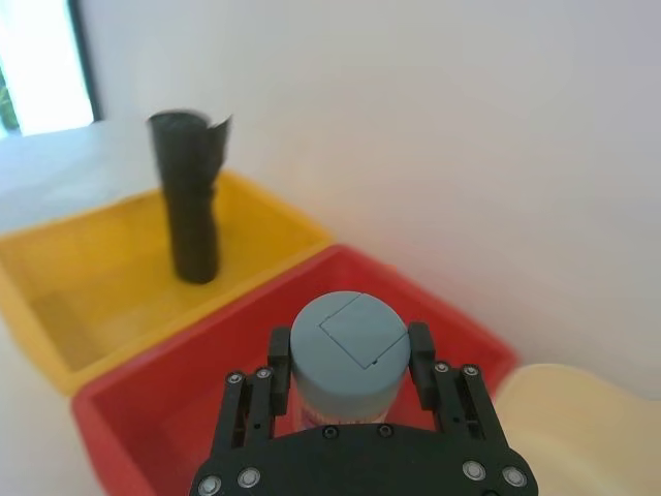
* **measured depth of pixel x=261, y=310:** 30.4 centimeters.
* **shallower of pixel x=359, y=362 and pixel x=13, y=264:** Pixel x=359, y=362.
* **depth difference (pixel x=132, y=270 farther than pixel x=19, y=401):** 12.7 centimeters.
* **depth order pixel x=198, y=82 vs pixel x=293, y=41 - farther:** Pixel x=198, y=82.
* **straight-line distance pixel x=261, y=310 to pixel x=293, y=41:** 30.2 centimeters.
